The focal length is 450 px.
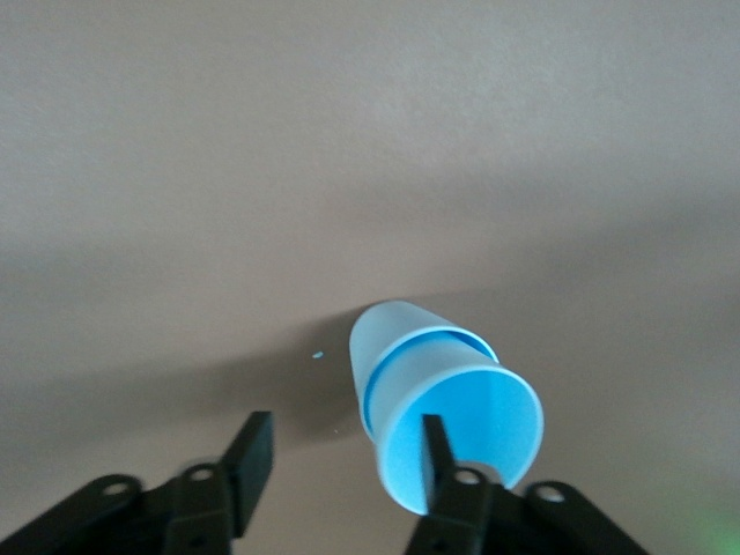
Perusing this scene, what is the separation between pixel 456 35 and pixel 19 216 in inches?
10.35

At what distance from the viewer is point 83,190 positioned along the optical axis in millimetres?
239

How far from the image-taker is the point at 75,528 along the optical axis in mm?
96

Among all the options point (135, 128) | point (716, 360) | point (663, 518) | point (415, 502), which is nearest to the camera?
point (415, 502)

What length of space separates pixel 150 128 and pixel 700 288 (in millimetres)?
407

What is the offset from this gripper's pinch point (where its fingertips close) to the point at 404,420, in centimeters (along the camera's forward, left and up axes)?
(4.8, -2.5, -0.3)

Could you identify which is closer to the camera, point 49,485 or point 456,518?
point 456,518

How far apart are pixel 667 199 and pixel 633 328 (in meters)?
0.101

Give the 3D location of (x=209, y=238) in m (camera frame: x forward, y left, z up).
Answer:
(0.260, 0.095, 0.025)

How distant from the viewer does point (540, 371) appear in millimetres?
338

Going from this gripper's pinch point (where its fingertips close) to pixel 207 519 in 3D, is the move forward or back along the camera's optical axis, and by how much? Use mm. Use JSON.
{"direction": "back", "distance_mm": 71}

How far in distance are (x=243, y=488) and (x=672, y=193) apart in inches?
13.67

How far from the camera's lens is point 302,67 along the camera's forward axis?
24.9 centimetres

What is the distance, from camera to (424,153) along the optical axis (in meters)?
0.277

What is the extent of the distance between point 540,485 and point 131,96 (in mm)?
256

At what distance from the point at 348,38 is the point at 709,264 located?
1.055ft

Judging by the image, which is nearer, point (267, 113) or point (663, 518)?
point (267, 113)

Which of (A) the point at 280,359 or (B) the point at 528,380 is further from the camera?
(B) the point at 528,380

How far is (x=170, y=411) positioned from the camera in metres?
0.280

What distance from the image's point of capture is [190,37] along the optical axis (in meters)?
0.233

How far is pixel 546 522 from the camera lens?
3.91 inches

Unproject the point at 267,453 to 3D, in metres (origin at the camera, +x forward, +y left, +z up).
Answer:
(0.160, 0.038, -0.061)

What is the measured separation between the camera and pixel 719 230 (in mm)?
345

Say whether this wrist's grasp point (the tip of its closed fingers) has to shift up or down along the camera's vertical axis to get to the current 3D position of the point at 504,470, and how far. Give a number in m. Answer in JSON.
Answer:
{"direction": "down", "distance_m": 0.026}

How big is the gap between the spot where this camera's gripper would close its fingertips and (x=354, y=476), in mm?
178

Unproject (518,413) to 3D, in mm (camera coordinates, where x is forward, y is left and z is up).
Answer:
(212, -69, -62)

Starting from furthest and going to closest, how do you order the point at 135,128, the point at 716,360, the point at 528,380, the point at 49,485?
the point at 716,360, the point at 528,380, the point at 49,485, the point at 135,128
